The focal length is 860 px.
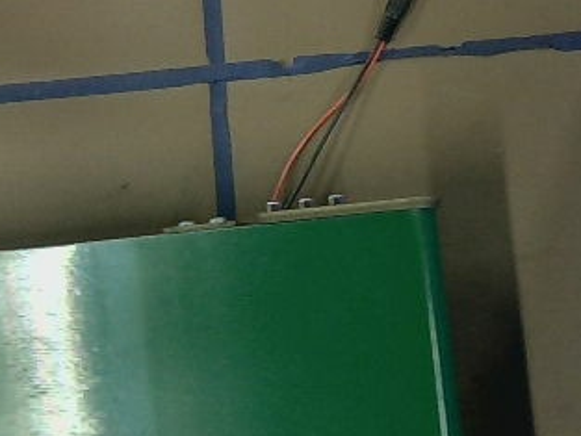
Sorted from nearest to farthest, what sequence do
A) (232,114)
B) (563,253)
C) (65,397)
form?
(65,397), (563,253), (232,114)

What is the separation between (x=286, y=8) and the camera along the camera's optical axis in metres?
0.464

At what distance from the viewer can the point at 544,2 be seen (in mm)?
440

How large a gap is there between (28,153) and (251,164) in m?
0.122

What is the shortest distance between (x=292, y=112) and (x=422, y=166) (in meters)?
0.075

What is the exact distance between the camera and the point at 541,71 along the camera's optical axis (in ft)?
1.439

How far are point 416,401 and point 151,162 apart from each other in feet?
0.645

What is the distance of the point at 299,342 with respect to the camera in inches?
15.32

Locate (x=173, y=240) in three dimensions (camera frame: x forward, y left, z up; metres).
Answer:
(0.399, 0.052, -0.010)

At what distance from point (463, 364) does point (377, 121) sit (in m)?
0.135

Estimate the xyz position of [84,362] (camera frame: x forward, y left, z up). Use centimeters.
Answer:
(40.6, 9.3, -6.6)

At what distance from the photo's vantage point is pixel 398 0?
17.60 inches

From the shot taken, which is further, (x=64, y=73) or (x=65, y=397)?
(x=64, y=73)

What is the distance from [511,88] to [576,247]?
0.294 feet

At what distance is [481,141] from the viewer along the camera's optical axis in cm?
44.3

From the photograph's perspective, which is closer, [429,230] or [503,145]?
[429,230]

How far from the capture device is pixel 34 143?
0.487 meters

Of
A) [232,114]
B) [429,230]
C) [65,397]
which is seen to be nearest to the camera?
[429,230]

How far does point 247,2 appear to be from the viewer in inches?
18.44

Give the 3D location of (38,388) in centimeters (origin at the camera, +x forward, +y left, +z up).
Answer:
(41.0, 11.5, -7.8)

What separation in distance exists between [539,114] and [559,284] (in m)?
0.089

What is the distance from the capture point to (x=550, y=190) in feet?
1.430
